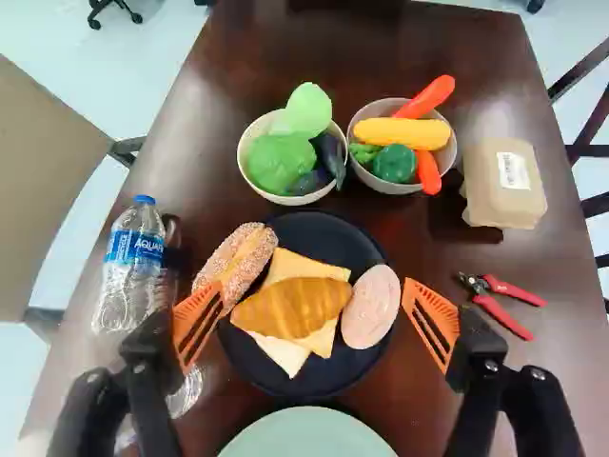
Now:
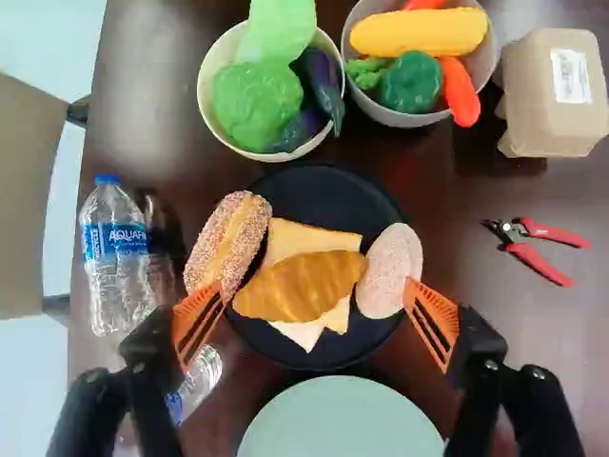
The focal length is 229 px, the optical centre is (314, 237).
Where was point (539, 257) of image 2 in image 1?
[501, 310]
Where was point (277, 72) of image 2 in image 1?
[300, 143]
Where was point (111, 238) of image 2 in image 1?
[136, 245]
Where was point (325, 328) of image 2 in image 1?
[311, 353]
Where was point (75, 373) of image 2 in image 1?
[49, 377]
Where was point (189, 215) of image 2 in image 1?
[201, 241]
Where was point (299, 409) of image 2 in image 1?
[273, 442]
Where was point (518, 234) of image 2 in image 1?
[482, 288]
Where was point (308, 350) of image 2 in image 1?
[291, 376]
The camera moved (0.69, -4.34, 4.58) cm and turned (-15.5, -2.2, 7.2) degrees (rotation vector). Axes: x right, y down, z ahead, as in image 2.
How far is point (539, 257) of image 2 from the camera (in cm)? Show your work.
Match in image 1: (501, 310)
Lens distortion: small
With the camera's turn undone = (501, 310) rotated by (15.5, 2.2, -7.2) degrees = (513, 223)
Shift in y = 223 - 257 = -34 px
Pixels from centre = 223 - 237 = -14 px
Depth = (focal length × move down - pixels from centre × move ahead) / shift = (229 × (-4.34) - (-14) × 4.58) / (-34) = (-993.86 - (-64.12)) / (-34) = -929.74 / (-34) = 27.3 cm
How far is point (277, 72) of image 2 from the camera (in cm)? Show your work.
Match in image 1: (300, 143)
Lens distortion: small
With the camera's turn undone = (300, 143) rotated by (15.5, 2.2, -7.2) degrees = (289, 62)
Shift in x = 289 - 277 = 12 px
Pixels from centre = 289 - 314 = -25 px
Depth = (focal length × move right - pixels from centre × move ahead) / shift = (229 × 0.69 - (-25) × 4.58) / 12 = (158.01 - (-114.5)) / 12 = 272.51 / 12 = 22.7 cm
